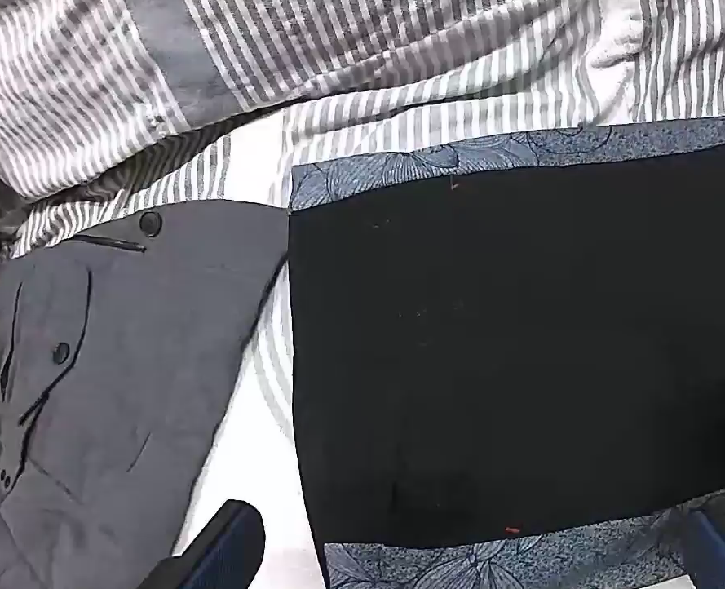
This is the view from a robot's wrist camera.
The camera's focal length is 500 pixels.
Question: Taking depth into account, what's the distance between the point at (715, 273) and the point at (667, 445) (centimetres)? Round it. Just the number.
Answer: 15

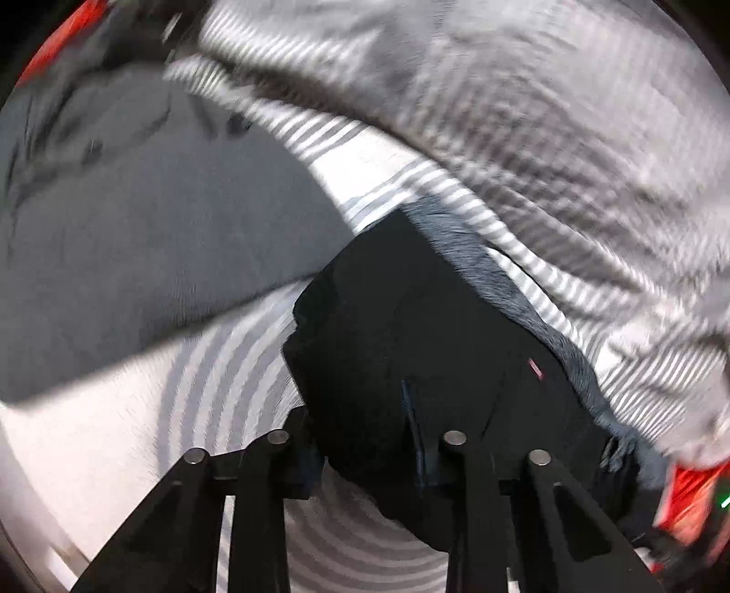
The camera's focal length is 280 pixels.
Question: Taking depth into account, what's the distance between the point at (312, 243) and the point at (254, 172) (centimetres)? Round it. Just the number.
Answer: 8

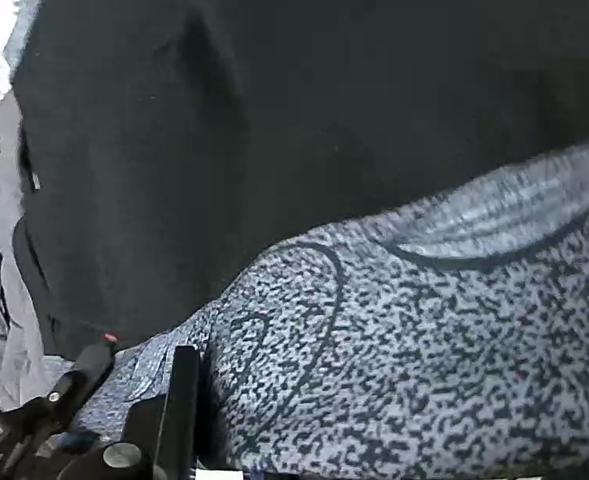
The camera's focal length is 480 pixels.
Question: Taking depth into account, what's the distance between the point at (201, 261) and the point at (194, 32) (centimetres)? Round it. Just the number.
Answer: 11

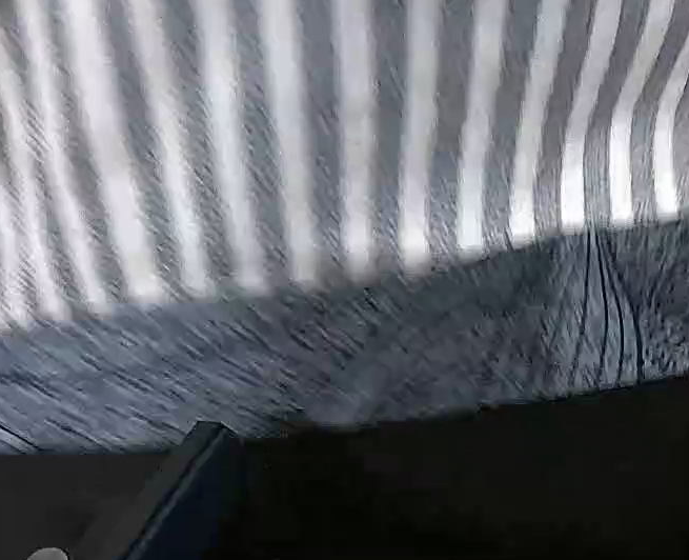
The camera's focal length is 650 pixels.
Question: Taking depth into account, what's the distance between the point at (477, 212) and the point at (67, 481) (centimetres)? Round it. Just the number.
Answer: 13

